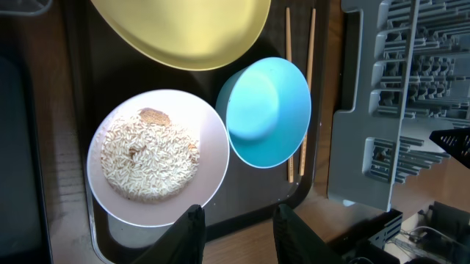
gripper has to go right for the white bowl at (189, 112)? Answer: Nope.
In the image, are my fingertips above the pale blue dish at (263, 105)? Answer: Nope.
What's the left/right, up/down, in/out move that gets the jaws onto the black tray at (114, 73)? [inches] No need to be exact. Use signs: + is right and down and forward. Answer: [-4, -1, 6]
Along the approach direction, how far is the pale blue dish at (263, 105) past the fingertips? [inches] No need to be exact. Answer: 9
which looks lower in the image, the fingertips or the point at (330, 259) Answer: The point at (330, 259).
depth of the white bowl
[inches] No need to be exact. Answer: 9
